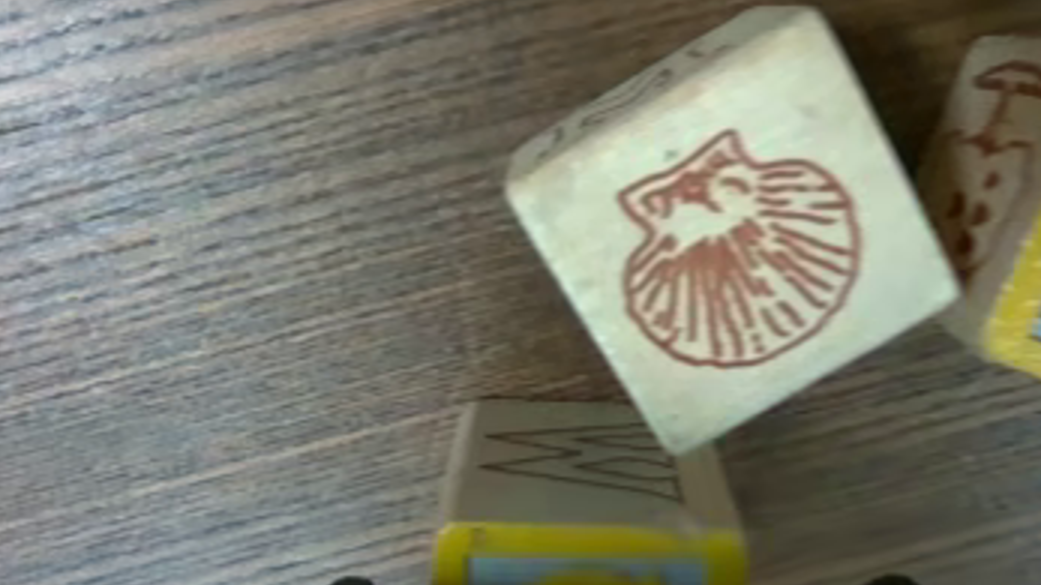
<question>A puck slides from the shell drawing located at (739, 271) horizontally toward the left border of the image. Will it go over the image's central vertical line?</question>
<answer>yes</answer>
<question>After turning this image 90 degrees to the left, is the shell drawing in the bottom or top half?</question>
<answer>top</answer>
